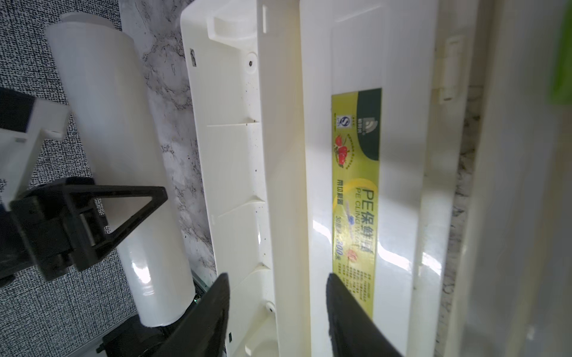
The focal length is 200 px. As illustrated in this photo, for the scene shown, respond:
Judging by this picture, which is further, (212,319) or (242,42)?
(242,42)

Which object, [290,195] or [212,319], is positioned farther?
[290,195]

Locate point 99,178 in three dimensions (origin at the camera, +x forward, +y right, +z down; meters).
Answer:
(0.203, -0.182, 0.004)

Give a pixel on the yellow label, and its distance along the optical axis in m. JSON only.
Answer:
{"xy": [355, 185], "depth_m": 0.133}

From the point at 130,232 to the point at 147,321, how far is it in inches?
4.57

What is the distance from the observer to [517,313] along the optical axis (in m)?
0.12

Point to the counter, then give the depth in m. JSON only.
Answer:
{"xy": [173, 77], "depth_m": 0.322}

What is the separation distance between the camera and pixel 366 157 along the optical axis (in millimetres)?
125

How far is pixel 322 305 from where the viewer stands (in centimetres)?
16.8

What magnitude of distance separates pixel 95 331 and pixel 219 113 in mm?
739

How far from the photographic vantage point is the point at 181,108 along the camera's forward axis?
324mm

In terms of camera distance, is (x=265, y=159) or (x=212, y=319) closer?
(x=212, y=319)

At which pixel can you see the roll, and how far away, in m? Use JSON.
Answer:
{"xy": [123, 154], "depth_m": 0.205}

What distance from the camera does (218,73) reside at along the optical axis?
196 mm

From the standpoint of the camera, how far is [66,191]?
166mm

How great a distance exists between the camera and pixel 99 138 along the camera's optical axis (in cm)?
19.8

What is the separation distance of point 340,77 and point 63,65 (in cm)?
24.9

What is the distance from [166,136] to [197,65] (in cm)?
24.5

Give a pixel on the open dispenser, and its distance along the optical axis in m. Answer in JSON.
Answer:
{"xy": [235, 154], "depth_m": 0.218}

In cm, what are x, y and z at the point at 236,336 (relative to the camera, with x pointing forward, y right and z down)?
(23.5, -5.1, 17.7)

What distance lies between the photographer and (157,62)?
1.139ft
